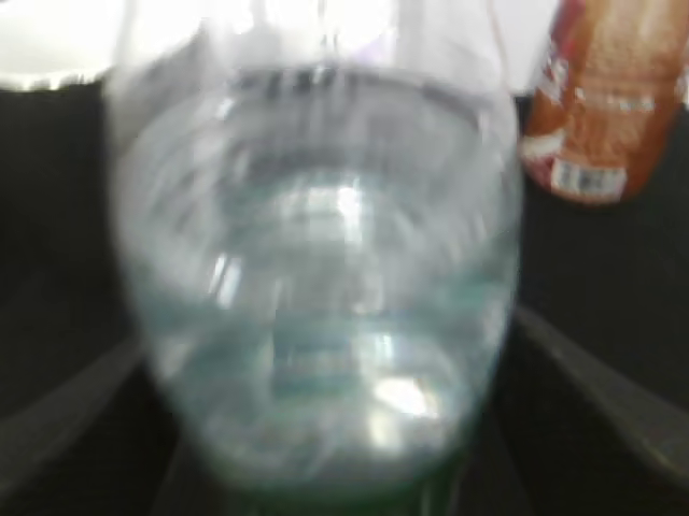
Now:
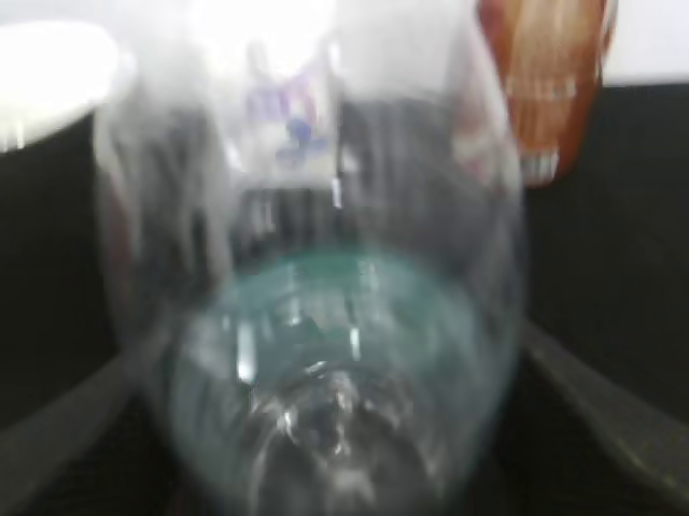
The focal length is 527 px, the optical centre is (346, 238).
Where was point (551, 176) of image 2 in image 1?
[616, 198]
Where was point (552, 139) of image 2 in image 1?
[621, 156]
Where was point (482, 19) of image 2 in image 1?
[560, 17]
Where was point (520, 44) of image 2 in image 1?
[597, 46]
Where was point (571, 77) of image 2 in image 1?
[648, 90]
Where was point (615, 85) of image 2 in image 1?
out of view
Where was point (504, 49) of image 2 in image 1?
[579, 51]
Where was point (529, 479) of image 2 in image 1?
on the gripper
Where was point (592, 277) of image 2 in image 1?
[636, 309]
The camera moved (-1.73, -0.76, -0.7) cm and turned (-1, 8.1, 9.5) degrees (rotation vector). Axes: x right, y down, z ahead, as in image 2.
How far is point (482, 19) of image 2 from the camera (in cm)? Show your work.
In image 1: (560, 17)
Lens distortion: small
Without the rotation = (560, 17) rotated by (1, -8.1, -9.5) degrees = (441, -10)
Disparity in x = 441 − 482 = -41 px
Pixels from centre = 441 − 346 = 95 px
Depth = (focal length × move right − pixels from centre × move ahead) / disparity = (527 × (-1.73) − 95 × (-0.7)) / (-41) = (-911.71 − (-66.5)) / (-41) = -845.21 / (-41) = 20.6 cm
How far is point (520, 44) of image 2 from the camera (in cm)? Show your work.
In image 1: (597, 46)
Lens distortion: small
Without the rotation = (597, 46) rotated by (1, -8.1, -9.5) degrees = (479, 14)
Disparity in x = 479 − 520 = -41 px
Pixels from centre = 479 − 346 = 133 px
Depth = (focal length × move right − pixels from centre × move ahead) / disparity = (527 × (-1.73) − 133 × (-0.7)) / (-41) = (-911.71 − (-93.1)) / (-41) = -818.61 / (-41) = 20.0 cm
